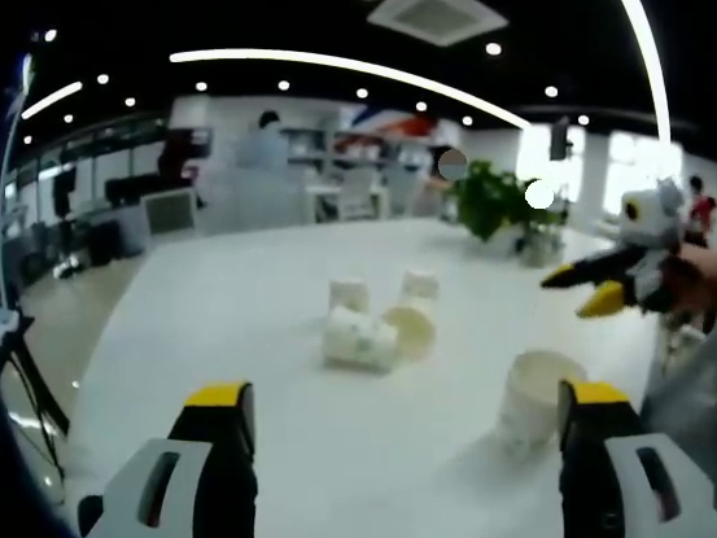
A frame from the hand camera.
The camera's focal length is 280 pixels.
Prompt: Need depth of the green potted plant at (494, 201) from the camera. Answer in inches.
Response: 27.3 inches

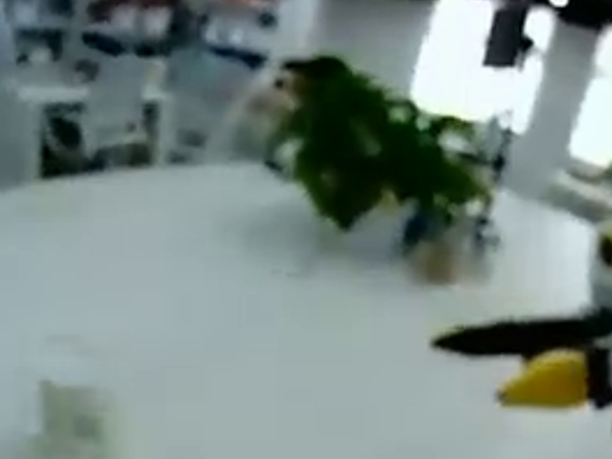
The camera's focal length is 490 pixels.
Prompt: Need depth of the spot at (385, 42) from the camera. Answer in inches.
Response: 227.1 inches

